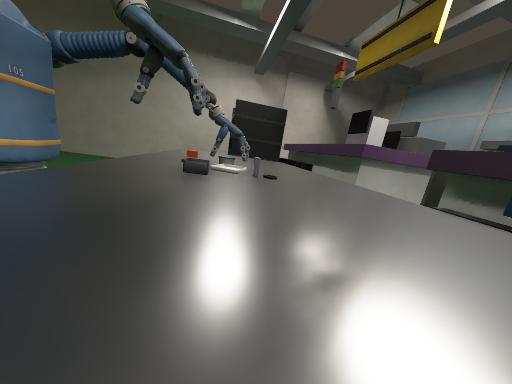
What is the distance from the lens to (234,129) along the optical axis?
0.985m

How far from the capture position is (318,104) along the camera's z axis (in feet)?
21.319

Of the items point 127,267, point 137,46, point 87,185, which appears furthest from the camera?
point 137,46

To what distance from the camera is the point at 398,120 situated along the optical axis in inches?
240.59

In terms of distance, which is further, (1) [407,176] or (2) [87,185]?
(1) [407,176]

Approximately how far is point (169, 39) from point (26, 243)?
0.563 metres

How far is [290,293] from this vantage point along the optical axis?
0.538 feet

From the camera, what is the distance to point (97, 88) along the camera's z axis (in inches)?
207.15

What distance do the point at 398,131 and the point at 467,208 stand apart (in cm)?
413.0

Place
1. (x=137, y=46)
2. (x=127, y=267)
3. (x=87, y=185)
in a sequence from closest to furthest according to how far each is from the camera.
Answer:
(x=127, y=267), (x=87, y=185), (x=137, y=46)

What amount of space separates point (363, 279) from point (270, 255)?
0.105m

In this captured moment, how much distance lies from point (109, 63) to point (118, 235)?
7.376 meters

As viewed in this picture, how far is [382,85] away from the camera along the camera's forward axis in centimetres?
687.8

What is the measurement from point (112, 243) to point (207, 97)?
36.49 inches

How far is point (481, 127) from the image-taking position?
13.583 ft

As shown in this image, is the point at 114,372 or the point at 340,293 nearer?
the point at 114,372

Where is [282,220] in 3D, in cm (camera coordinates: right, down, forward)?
(5.0, 5.3, 34.0)

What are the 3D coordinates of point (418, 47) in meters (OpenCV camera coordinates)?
(2.263, -2.012, 2.531)

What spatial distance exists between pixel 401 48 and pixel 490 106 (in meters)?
3.271

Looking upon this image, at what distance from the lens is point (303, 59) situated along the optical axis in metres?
6.119

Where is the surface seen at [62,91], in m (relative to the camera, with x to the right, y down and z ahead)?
(-5.461, -2.836, 5.129)

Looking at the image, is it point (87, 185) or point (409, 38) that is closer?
point (87, 185)

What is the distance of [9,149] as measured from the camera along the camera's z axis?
657mm
